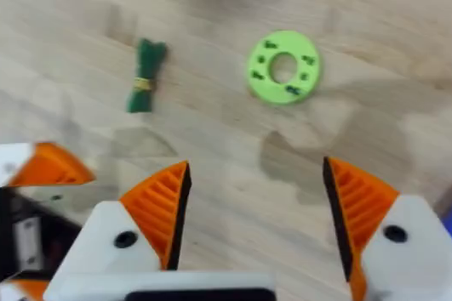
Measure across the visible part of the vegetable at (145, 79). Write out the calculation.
True span ≈ 9.7 cm
Opposite edges: (139, 112), (154, 41)
Span in pixels = √((154 − 139)² + (112 − 41)²) = 73 px
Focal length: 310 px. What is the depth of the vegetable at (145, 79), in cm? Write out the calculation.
Distance from the camera = focal length × true span ÷ span in pixels = 310 × 9.7 ÷ 73 = 41.2 cm
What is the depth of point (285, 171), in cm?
41.3
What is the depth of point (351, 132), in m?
0.39
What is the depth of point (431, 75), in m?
0.36
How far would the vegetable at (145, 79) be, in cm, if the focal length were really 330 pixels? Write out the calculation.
Distance from the camera = focal length × true span ÷ span in pixels = 330 × 9.7 ÷ 73 = 43.8 cm
